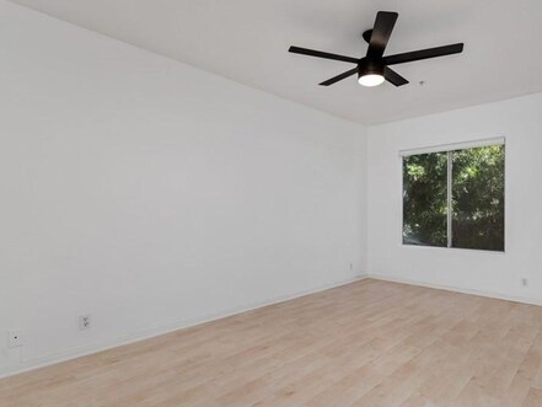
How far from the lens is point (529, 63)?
3.13 meters

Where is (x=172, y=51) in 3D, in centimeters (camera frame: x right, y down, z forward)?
(-88, -140, 336)

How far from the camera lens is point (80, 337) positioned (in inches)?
116

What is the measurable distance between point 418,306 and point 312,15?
330cm

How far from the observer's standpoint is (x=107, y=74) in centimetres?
317

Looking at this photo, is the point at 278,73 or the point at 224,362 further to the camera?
the point at 278,73

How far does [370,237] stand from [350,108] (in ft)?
7.27

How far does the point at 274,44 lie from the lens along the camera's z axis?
3.13 meters

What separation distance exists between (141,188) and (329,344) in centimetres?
221

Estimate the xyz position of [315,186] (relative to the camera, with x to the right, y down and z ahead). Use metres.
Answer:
(0.67, -0.24, 4.95)

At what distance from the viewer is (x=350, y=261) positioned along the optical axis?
548 cm

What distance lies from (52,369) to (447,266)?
462 centimetres

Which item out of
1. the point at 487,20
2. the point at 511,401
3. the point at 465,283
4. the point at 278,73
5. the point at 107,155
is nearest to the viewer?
the point at 511,401

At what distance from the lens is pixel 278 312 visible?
12.9 ft

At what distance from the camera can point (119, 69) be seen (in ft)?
10.6

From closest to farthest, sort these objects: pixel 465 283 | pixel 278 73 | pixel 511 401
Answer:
pixel 511 401 → pixel 278 73 → pixel 465 283

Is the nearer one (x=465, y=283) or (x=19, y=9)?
(x=19, y=9)

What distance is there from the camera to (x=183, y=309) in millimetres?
3547

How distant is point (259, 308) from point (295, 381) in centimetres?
184

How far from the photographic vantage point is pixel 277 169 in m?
4.46

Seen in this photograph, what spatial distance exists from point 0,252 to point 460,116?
5.18 meters

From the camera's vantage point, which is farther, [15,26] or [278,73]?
[278,73]

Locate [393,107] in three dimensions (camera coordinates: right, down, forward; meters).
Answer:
(1.74, -1.34, 4.69)
